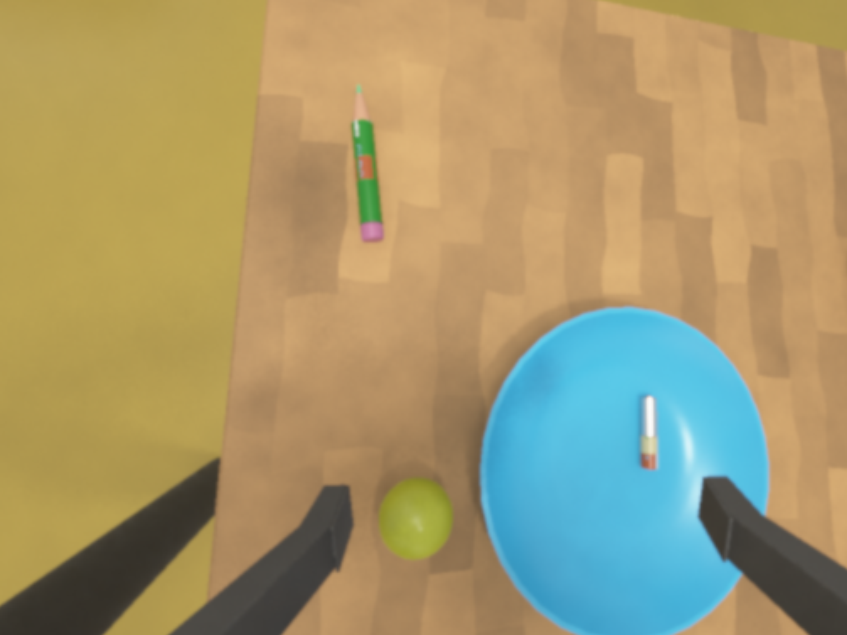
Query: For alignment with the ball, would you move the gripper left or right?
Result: Left
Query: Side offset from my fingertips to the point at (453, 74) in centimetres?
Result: 3.1 centimeters to the left
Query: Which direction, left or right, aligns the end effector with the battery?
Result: Right
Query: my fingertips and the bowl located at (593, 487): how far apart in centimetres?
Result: 18.1 centimeters
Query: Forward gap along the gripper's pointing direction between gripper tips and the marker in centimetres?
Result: 17.9 centimeters
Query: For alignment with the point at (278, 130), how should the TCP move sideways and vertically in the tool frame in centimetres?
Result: 13.6 centimeters to the left, 10.7 centimeters up
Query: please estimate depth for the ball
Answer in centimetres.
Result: 24.6 centimeters
